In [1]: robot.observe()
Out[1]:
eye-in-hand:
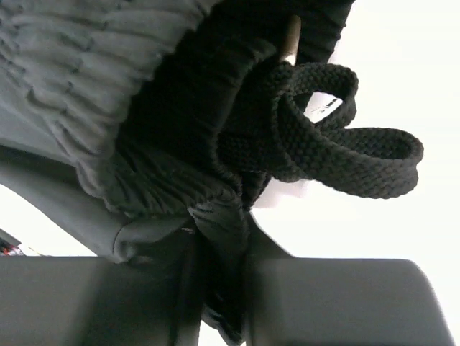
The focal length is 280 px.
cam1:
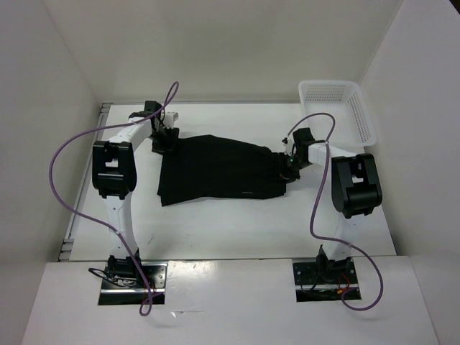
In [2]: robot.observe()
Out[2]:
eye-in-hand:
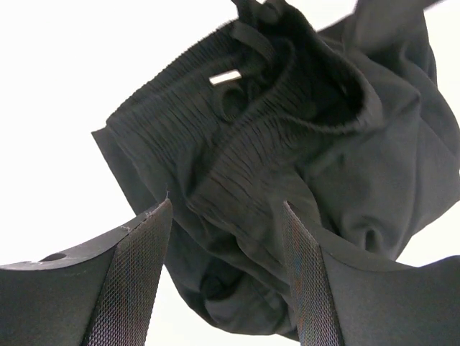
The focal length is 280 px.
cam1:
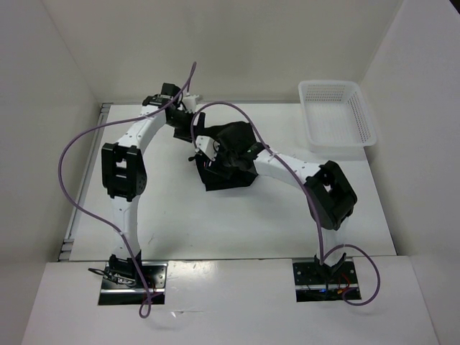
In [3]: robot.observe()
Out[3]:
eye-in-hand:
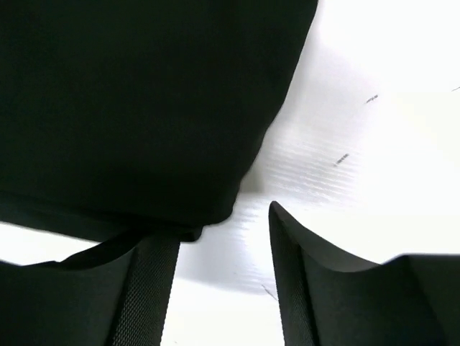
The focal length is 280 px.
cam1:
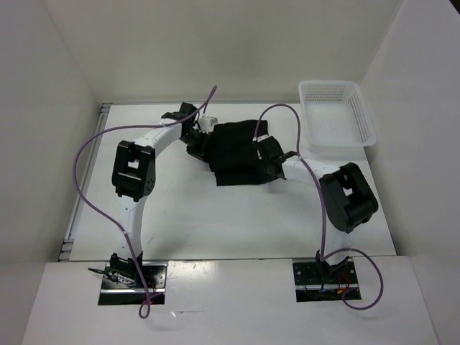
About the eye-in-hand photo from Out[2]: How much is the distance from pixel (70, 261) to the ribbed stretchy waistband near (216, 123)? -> Roughly 13.6 centimetres
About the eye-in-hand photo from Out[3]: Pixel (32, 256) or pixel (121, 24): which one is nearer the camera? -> Pixel (121, 24)
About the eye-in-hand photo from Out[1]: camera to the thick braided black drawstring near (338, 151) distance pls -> Roughly 7.0 centimetres
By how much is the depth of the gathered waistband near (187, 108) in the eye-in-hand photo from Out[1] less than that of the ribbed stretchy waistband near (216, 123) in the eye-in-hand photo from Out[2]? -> 11.3 centimetres
